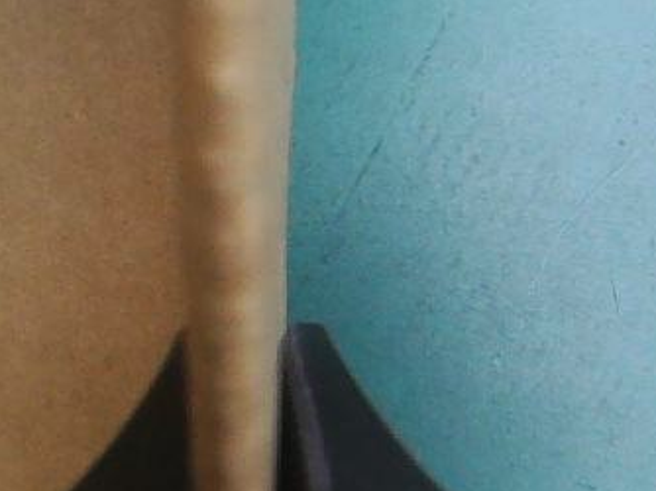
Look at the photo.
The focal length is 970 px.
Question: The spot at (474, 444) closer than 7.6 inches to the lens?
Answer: no

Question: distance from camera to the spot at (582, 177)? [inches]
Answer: 14.6 inches

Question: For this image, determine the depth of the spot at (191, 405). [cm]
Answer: 9.8 centimetres

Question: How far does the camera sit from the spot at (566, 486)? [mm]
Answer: 350 millimetres

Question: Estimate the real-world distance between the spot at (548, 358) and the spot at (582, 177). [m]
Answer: 0.068 metres

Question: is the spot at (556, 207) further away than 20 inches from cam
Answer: no

